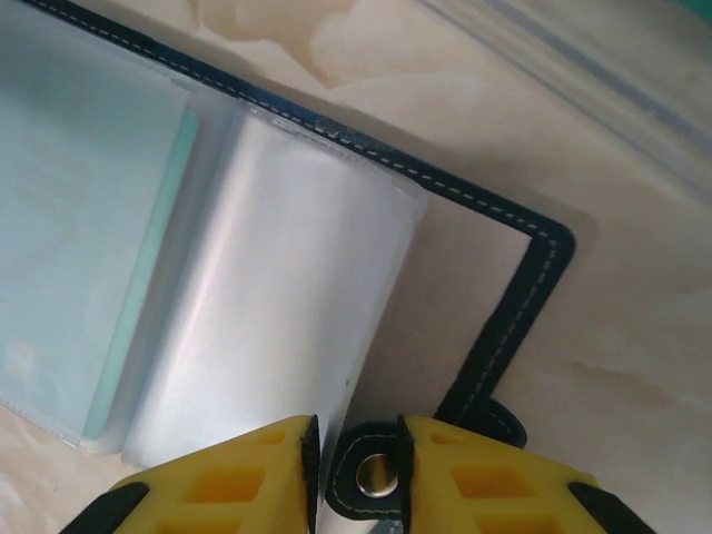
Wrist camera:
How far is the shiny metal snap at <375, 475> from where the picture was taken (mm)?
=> Approx. 100 millimeters.
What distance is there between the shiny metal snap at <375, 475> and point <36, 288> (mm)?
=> Approx. 94 millimeters.
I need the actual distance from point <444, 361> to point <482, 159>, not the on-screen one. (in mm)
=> Approx. 45 millimeters.
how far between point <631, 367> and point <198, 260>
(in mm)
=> Approx. 97 millimeters.
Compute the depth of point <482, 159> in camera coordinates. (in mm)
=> Approx. 91 millimeters.
